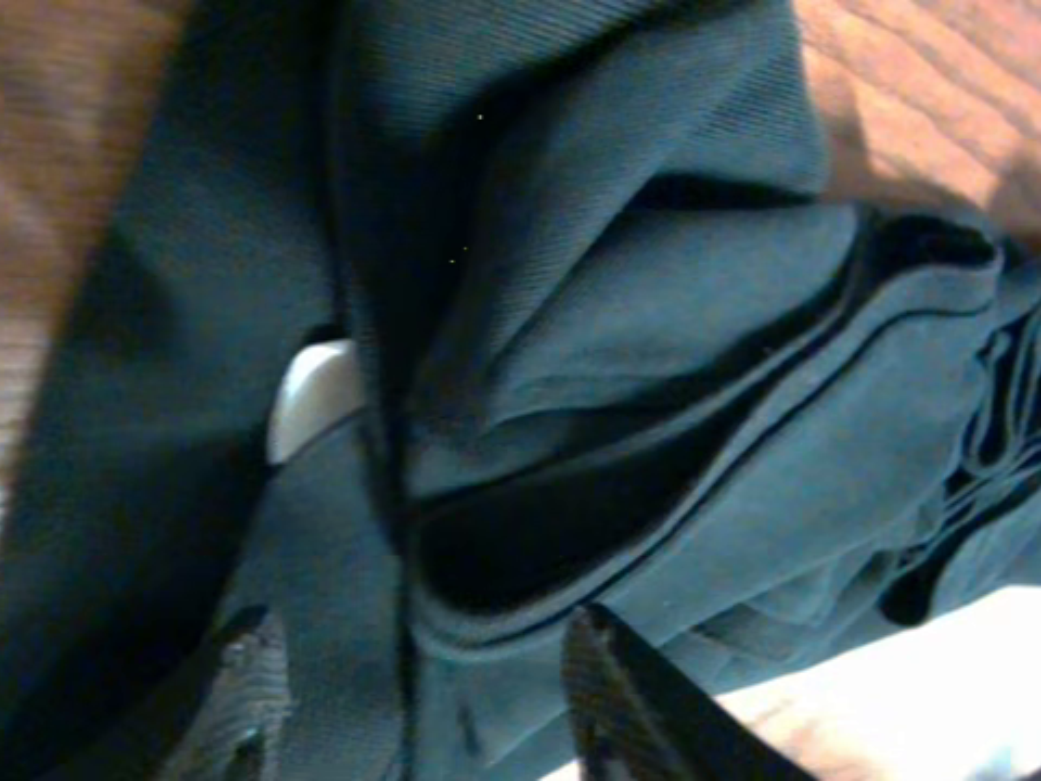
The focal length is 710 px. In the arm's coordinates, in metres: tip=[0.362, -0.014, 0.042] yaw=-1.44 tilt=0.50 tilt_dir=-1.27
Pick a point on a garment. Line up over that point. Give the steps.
Garment: pixel (736, 424)
Spot straight below the gripper: (304, 487)
Offset right in the image ≈ 0.084 m
Offset up in the image ≈ 0.007 m
Image right, in the arm's axes = (cos(yaw), sin(yaw)) = (cos(-1.44), sin(-1.44)) = (0.130, -0.991)
Image up, in the arm's axes = (-sin(yaw), cos(yaw)) = (0.991, 0.130)
Move = offset right * image right + offset up * image up = 0.084 * (0.130, -0.991) + 0.007 * (0.991, 0.130) = (0.018, -0.082) m
New position = tip + move = (0.362, -0.014) + (0.018, -0.082) = (0.380, -0.096) m
Length of the move = sqrt(0.018^2 + (-0.082)^2) = 0.084 m
Lined up before the move (within 0.02 m)? 0.084 >= 0.02, so no
